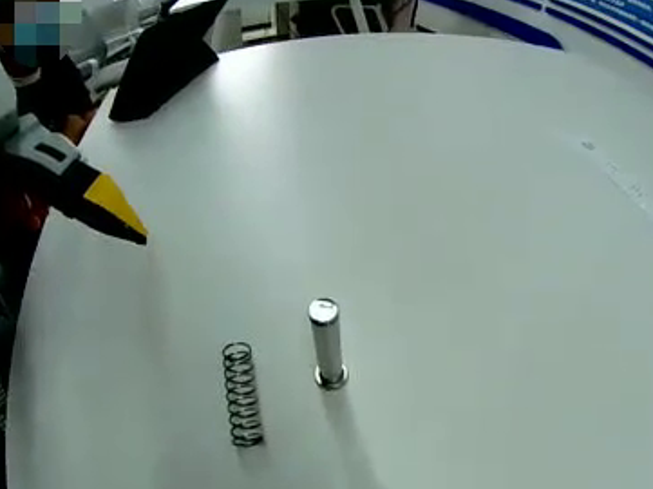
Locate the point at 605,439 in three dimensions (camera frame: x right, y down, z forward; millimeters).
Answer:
(152, 101, 148)

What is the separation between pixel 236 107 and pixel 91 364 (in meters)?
0.329

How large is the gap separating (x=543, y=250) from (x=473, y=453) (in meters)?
0.165

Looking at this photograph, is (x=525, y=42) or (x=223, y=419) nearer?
(x=223, y=419)

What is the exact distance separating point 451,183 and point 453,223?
2.01 inches

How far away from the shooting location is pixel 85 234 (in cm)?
29.3

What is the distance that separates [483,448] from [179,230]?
25.3cm

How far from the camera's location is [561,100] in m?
0.484

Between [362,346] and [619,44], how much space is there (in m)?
2.467

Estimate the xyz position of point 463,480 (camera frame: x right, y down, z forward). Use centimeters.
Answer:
(6.2, 10.9, 14.5)

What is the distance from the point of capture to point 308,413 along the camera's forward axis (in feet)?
0.579

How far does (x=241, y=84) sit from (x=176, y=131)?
0.134 m

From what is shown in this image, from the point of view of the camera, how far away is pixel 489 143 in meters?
0.359

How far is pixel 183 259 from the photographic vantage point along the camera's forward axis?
0.258 meters

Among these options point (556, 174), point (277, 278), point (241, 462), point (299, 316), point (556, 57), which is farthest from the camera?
point (556, 57)

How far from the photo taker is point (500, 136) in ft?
1.221

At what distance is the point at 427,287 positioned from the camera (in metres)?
0.229

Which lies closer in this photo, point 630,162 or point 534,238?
point 534,238

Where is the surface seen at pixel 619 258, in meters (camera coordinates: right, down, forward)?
(0.235, -0.002, 0.246)

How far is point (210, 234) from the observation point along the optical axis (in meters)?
0.274

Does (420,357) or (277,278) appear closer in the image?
(420,357)

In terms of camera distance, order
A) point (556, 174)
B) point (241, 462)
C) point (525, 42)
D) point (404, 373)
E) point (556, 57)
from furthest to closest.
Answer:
point (525, 42), point (556, 57), point (556, 174), point (404, 373), point (241, 462)

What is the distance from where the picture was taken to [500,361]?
189 millimetres
